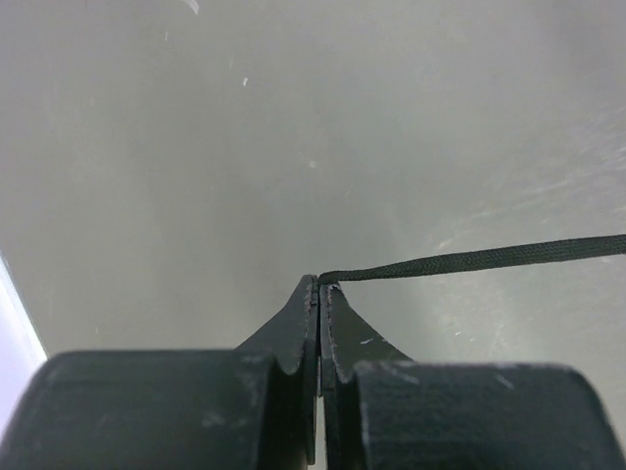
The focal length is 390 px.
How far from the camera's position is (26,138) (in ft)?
0.970

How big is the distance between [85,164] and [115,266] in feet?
0.255

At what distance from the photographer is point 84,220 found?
290 mm

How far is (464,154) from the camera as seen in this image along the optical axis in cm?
21.9

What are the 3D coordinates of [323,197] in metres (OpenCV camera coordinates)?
(0.007, -0.023, 0.242)

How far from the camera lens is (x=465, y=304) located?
0.228 metres

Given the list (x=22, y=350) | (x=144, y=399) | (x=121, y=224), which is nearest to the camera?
(x=144, y=399)

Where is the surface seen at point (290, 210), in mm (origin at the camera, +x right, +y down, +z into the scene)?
(-15, -16, 249)

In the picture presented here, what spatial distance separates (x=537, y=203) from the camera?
0.696 ft

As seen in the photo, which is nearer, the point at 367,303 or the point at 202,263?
the point at 367,303

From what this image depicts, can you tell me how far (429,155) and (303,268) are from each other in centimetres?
10.3

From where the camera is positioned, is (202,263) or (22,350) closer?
(202,263)

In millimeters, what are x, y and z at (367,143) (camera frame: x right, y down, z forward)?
(33, -54, 232)

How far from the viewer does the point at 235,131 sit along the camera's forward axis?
0.252 metres

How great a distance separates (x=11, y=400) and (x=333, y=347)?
374 millimetres

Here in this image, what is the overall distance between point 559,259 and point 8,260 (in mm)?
398

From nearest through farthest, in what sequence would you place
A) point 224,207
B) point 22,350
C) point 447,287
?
point 447,287 < point 224,207 < point 22,350

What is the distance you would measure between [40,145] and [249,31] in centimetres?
18.4

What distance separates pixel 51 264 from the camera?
0.304 metres

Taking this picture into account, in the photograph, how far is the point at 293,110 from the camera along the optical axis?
0.789ft

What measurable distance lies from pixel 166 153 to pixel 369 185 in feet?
0.460

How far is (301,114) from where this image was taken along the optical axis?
9.42 inches

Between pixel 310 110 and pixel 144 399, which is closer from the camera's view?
pixel 144 399
